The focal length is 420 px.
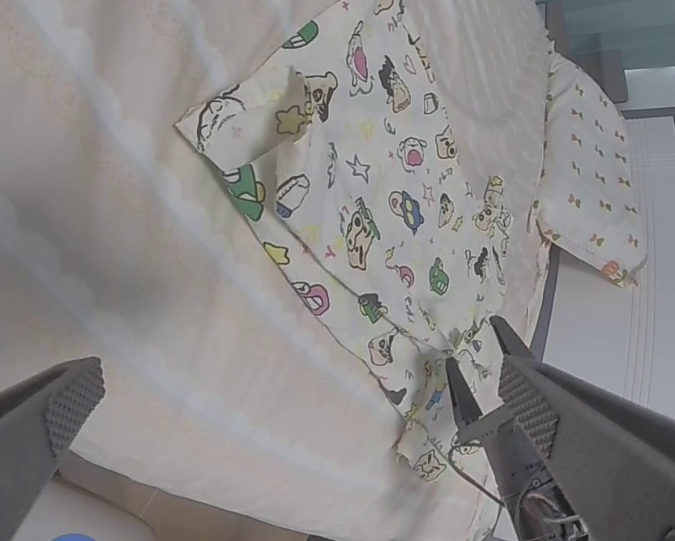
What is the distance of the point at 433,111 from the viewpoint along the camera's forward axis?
0.44 meters

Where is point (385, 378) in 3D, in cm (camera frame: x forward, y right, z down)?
(42.0, 4.7, 10.6)

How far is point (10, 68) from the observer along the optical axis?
13.6cm

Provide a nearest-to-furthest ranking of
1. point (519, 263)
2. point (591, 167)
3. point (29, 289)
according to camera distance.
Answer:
1. point (29, 289)
2. point (519, 263)
3. point (591, 167)

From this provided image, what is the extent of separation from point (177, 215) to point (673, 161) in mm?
1541

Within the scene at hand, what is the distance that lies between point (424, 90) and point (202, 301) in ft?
1.06

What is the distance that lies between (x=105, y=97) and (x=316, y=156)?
5.33 inches

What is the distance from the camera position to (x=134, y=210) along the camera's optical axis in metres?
0.20

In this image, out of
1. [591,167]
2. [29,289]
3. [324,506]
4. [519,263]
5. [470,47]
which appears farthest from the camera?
[591,167]

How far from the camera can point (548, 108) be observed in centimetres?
108.9

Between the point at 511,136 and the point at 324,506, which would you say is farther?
the point at 511,136

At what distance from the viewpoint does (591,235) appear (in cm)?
99.2

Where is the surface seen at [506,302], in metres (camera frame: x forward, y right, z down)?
(0.829, 0.335, 0.071)

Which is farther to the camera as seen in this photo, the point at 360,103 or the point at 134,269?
the point at 360,103

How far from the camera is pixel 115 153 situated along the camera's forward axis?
0.19m

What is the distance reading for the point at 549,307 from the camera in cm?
114.3

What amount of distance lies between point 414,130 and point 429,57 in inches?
4.17

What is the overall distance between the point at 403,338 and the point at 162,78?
0.34m

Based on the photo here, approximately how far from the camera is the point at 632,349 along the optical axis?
0.98 m

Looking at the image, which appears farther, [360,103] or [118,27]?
[360,103]

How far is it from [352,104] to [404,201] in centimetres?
12.9

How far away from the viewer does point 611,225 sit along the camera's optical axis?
1.00 metres

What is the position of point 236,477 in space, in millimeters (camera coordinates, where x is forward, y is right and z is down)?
(301, -71, 155)
